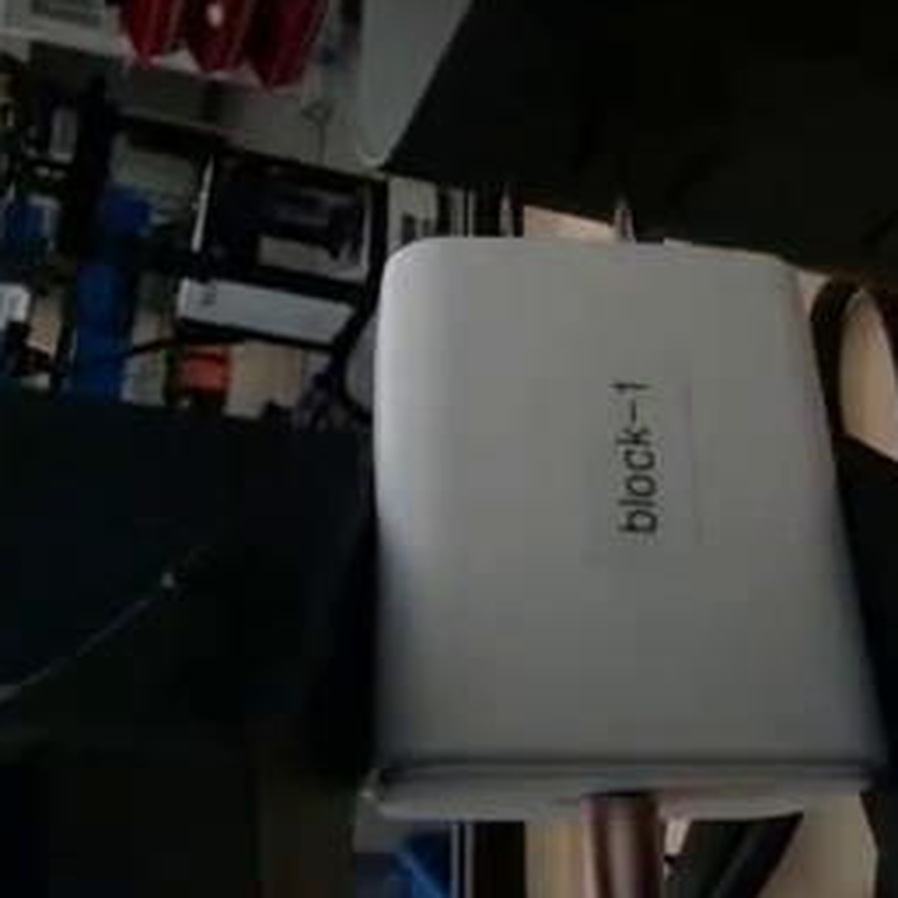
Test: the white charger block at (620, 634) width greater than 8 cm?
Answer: No
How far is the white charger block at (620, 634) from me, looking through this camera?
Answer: I'd say 3.2 in.
